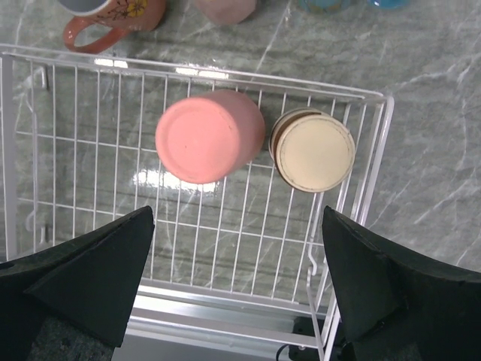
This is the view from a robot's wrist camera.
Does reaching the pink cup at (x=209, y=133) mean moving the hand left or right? Left, that's it.
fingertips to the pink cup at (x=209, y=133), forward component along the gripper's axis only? Estimated 0.070m.
